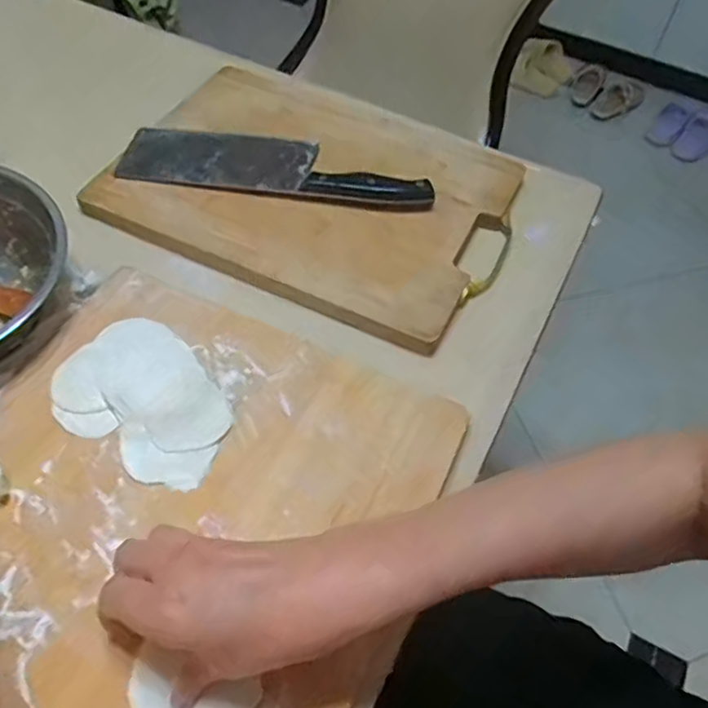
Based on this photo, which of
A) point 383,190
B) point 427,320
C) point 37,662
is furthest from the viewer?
point 383,190

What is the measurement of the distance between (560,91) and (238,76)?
1.885 meters

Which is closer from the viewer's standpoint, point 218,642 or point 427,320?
point 218,642

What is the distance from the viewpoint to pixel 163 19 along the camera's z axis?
127.8 centimetres

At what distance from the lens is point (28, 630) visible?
370 millimetres

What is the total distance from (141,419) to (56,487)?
0.222ft

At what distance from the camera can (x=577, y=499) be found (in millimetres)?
337

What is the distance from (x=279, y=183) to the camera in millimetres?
590

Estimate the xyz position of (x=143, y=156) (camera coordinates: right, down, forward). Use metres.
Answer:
(-0.198, -0.187, 0.606)

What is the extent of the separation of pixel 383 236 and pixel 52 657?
396 mm

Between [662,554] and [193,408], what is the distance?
1.007 ft

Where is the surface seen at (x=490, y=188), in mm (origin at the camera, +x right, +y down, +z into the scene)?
(134, -163, 629)

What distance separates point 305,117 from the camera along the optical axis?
0.666 metres

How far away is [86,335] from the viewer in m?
0.484

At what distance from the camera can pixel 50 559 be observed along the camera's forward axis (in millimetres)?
394

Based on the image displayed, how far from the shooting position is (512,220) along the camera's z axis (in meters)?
0.608

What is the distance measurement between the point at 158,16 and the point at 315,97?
2.525ft

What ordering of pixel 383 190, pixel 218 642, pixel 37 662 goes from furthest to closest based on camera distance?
1. pixel 383 190
2. pixel 37 662
3. pixel 218 642

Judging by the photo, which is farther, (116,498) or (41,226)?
(41,226)

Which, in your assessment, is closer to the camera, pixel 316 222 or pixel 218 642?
pixel 218 642

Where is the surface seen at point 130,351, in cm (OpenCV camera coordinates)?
(-16.4, -0.1, 47.1)

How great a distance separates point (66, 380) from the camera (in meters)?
0.462

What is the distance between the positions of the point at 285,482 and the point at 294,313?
163 mm
